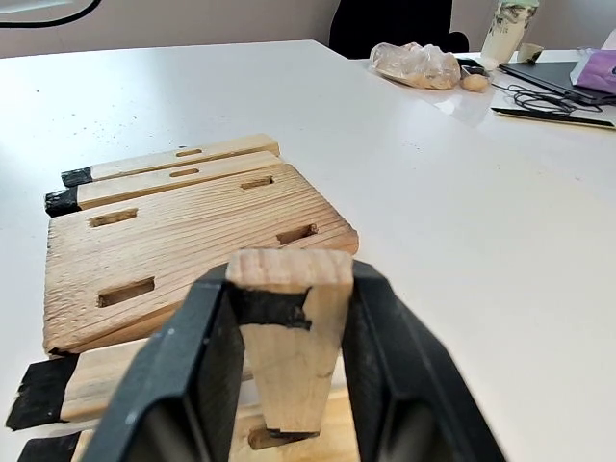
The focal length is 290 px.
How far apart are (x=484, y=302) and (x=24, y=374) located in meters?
0.33

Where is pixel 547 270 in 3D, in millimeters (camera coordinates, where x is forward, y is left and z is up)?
(265, -223, -21)

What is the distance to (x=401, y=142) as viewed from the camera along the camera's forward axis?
1.405 feet

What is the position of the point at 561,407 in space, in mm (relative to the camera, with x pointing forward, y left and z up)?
(183, -165, -101)

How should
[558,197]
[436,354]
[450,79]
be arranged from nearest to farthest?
[436,354] < [558,197] < [450,79]

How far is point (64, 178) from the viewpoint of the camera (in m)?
0.30

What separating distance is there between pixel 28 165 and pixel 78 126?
0.10 metres

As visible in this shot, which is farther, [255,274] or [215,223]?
[215,223]

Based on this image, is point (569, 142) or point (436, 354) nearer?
point (436, 354)

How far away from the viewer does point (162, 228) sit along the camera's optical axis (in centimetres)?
24.8

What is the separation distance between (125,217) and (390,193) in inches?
10.76

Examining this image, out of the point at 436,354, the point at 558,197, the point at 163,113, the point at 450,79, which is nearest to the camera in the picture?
the point at 436,354

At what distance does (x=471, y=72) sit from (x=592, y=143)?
0.28 meters

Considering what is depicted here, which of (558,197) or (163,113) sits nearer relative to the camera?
(558,197)

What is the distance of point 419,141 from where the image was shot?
43.4 centimetres

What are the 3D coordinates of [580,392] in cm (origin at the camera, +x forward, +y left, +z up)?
(19.0, -18.5, -9.5)

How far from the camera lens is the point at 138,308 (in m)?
0.19

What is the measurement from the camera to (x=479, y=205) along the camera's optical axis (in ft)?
1.08

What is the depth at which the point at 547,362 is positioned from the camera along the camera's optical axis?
20.4cm

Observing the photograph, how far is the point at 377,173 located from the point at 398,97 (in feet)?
0.94

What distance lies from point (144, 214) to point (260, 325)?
0.23 m

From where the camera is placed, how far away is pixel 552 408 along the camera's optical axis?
182 mm

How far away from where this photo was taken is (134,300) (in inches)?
7.62
